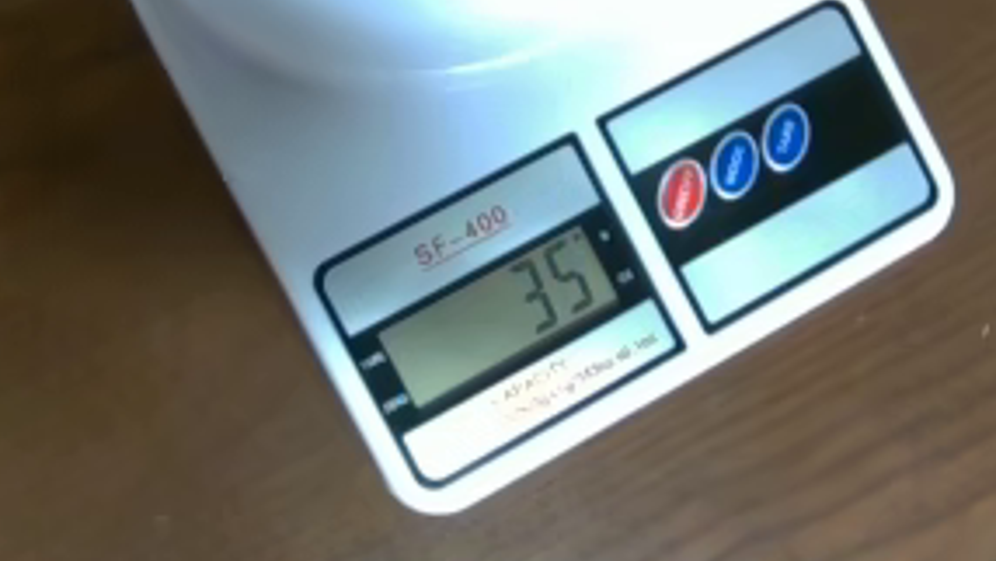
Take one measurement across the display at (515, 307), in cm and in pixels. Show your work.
Physical span ~ 5.0 cm
Edge pixels: (400, 365), (599, 265)
Apparent span = sqrt((599 - 400)**2 + (365 - 265)**2) = 223 px
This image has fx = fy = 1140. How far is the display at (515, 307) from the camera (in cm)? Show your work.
Distance = focal length * physical span / apparent span = 1140 * 5.0 / 223 = 25.6 cm
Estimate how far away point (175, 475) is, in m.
0.257
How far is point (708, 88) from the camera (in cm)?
26.2
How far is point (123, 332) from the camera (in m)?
0.262
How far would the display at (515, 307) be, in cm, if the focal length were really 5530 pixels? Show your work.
Distance = focal length * physical span / apparent span = 5530 * 5.0 / 223 = 124.0 cm
